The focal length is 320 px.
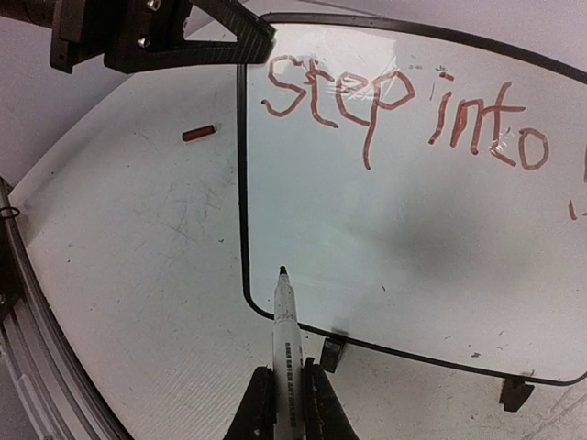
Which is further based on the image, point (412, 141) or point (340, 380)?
point (340, 380)

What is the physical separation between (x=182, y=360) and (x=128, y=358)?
60 mm

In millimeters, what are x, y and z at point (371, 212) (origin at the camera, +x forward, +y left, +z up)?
(168, -47, 5)

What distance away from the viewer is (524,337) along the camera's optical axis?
163 mm

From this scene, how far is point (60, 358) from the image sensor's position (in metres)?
0.257

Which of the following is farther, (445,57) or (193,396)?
(193,396)

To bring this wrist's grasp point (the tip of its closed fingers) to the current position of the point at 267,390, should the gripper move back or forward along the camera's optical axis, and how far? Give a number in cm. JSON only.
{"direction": "back", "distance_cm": 2.0}

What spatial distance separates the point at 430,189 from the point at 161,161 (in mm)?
337

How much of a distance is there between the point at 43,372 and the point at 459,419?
1.350ft

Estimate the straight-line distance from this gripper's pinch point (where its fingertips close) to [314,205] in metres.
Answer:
0.106

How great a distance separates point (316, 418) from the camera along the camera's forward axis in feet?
0.205

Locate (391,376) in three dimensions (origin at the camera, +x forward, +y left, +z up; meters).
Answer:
(0.224, -0.085, -0.126)

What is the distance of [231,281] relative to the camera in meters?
0.288

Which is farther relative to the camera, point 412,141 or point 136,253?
point 136,253

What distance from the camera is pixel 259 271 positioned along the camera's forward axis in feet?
0.726

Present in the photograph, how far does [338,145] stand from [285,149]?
0.030 meters

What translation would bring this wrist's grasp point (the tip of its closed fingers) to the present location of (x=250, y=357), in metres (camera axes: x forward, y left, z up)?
(0.156, 0.032, -0.065)

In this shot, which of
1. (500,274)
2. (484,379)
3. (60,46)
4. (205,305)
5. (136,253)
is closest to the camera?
(60,46)

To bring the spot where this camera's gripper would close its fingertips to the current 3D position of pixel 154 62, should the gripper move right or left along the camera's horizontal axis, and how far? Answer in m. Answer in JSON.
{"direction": "left", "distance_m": 0.071}

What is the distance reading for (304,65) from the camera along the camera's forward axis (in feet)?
0.466

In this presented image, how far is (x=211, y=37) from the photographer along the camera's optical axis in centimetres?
54.7

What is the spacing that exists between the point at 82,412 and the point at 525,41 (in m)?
0.787

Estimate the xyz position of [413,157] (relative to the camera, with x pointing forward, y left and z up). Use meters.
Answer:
(0.146, -0.063, 0.031)

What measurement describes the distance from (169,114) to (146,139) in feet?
0.181

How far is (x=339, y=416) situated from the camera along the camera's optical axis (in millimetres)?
62

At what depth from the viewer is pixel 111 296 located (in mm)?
297

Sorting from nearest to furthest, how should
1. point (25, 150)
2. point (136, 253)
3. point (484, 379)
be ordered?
point (484, 379), point (136, 253), point (25, 150)
